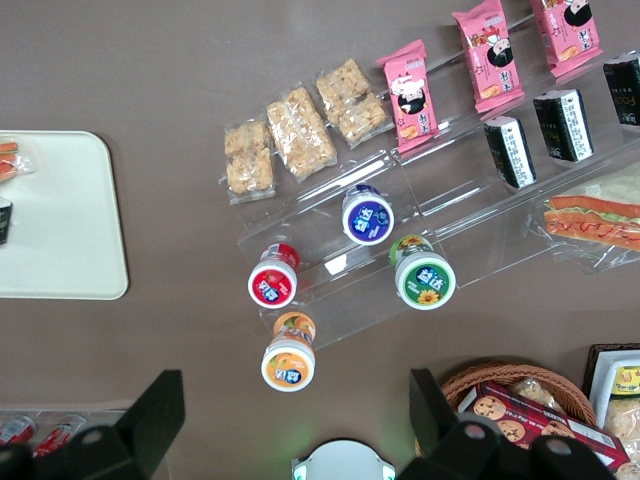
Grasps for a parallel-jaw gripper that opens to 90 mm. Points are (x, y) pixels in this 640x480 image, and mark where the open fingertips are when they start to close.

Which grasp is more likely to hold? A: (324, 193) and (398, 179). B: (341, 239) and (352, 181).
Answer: B

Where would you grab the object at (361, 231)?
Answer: [[330, 224], [400, 201]]

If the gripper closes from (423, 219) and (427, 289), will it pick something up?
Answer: No

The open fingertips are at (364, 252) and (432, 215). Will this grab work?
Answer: No

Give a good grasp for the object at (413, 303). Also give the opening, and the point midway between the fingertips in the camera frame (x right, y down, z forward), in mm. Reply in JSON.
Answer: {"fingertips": [[386, 289], [453, 254]], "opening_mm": 76, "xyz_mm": [97, 32, 394]}

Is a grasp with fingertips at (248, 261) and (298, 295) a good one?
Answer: Yes

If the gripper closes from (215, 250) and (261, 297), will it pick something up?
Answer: No

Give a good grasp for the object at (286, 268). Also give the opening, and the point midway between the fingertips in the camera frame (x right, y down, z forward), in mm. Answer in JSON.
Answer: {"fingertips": [[246, 266], [305, 287]], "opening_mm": 76, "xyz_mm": [-58, 44, 466]}

